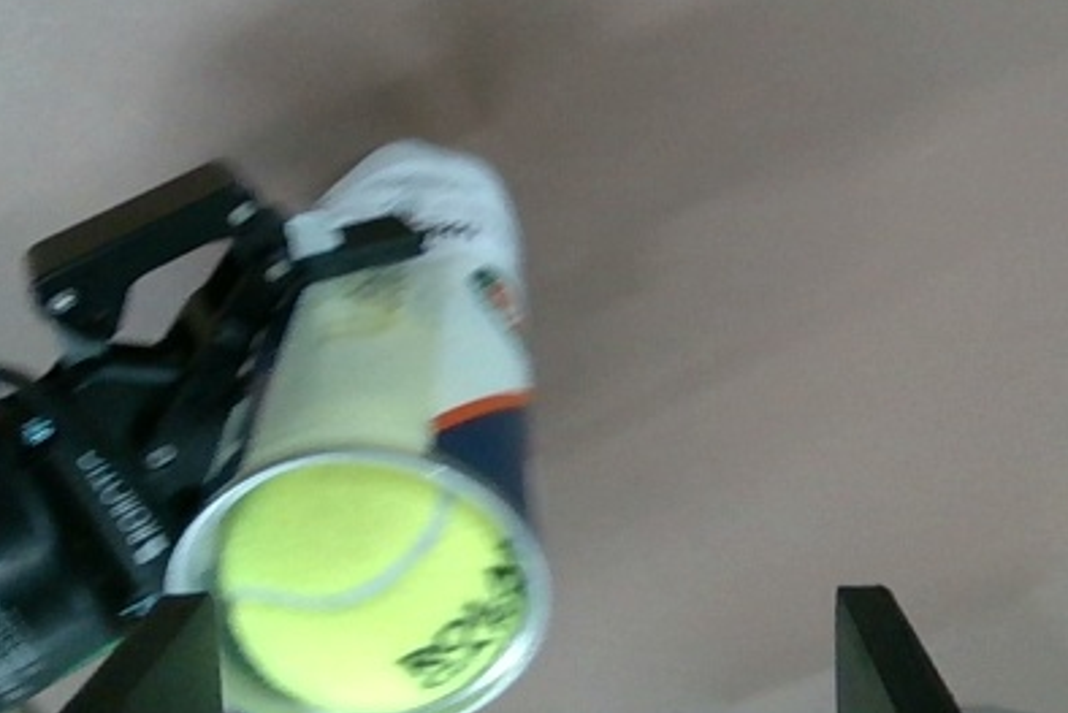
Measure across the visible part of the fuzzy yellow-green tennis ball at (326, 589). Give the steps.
Actual span ≈ 6.2 cm
Edge pixels: (218, 589), (521, 589)
Span in pixels = 521 - 218 = 303 px
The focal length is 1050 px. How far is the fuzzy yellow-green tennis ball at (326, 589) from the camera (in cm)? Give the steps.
Distance from the camera = focal length × actual span / span in pixels = 1050 × 6.2 / 303 = 21.5 cm
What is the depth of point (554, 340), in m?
0.464
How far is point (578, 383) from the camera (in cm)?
47.5
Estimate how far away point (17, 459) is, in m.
0.254
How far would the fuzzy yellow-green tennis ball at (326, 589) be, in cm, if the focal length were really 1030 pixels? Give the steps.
Distance from the camera = focal length × actual span / span in pixels = 1030 × 6.2 / 303 = 21.1 cm
